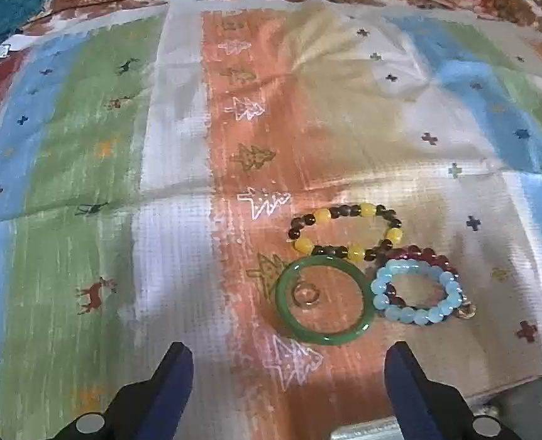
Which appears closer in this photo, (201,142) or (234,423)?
(234,423)

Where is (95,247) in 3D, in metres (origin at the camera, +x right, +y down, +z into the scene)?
(-0.139, 0.019, 0.283)

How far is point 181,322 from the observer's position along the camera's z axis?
0.833ft

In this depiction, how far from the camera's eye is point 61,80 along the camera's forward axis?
440mm

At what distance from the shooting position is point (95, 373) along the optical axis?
0.228 m

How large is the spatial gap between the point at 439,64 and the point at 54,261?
0.534 m

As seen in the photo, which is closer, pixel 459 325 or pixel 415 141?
pixel 459 325

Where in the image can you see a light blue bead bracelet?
(418, 295)

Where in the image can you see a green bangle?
(324, 305)

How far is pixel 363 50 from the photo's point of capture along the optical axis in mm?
487

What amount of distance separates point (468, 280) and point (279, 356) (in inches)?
6.65

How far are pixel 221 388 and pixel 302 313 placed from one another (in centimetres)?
8.0

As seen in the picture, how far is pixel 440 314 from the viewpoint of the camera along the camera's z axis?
0.252m

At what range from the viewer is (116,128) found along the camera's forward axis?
14.75 inches

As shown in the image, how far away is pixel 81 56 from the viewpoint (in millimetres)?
475

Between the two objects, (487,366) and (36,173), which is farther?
(36,173)

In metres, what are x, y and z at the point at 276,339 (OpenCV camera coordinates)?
(0.004, 0.080, 0.253)

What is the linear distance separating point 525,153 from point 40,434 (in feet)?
1.769

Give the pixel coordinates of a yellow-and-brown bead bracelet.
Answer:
(348, 232)

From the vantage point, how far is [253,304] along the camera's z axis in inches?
10.51
